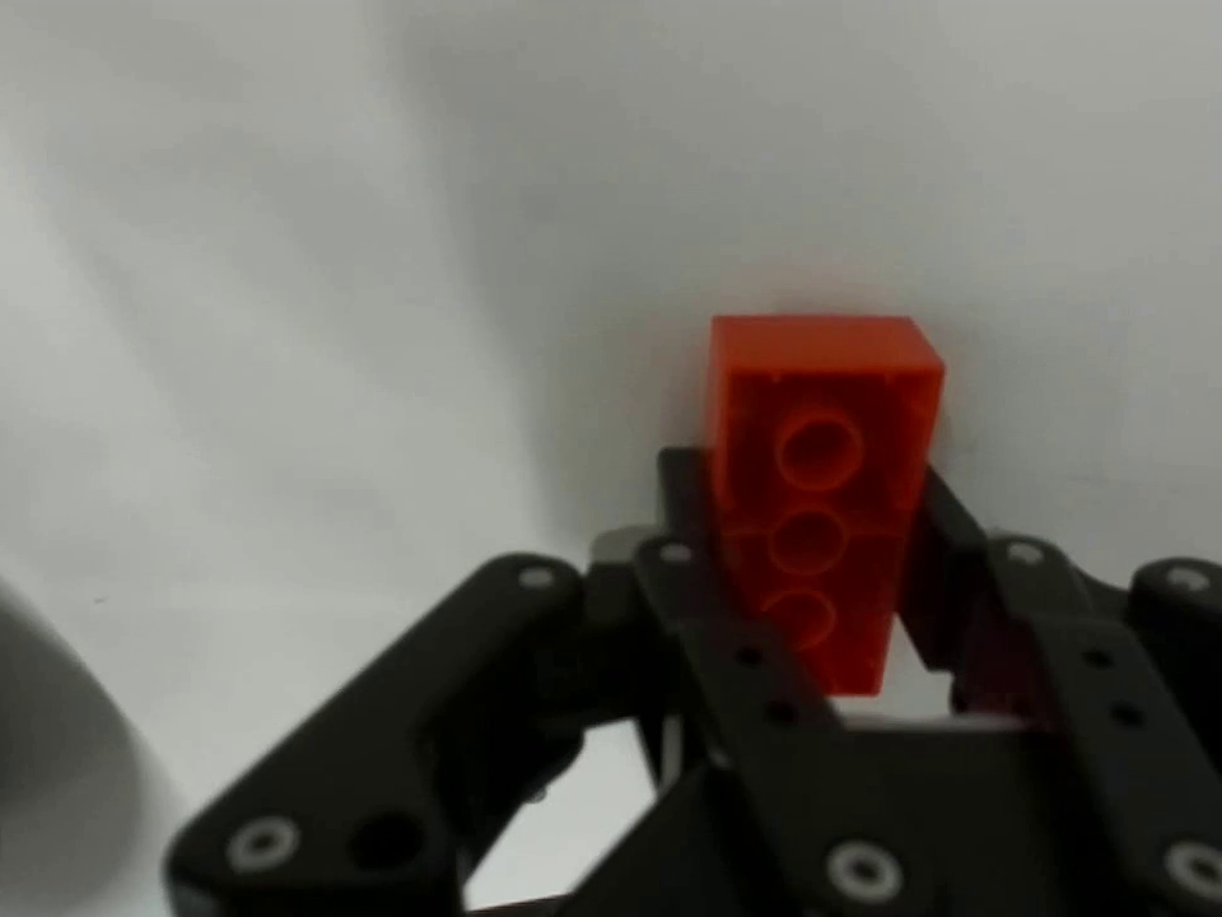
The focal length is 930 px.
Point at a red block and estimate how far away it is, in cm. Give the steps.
Location: (825, 380)
Endpoints: (713, 499), (915, 507)
Size in pixels = √((915 − 713)² + (507 − 499)²) = 202 px
Actual size ≈ 3.1 cm
Depth = focal length × actual size / size in pixels = 930 × 3.1 / 202 = 14.3 cm
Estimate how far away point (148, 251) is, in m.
0.160
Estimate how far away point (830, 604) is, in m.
0.150
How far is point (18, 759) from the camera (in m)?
0.226
